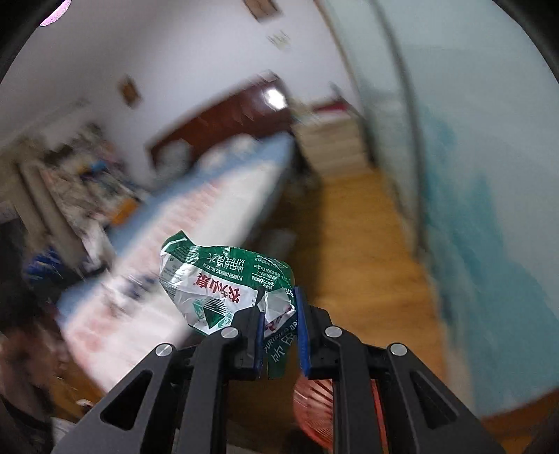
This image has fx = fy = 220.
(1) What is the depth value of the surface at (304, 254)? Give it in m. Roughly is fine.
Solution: Around 1.20 metres
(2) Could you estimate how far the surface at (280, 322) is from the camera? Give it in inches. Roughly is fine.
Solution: Around 5 inches
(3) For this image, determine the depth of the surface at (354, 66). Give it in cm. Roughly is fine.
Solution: Around 103 centimetres
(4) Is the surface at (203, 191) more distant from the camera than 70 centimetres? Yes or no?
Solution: Yes
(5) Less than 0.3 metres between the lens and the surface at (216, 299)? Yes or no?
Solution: Yes
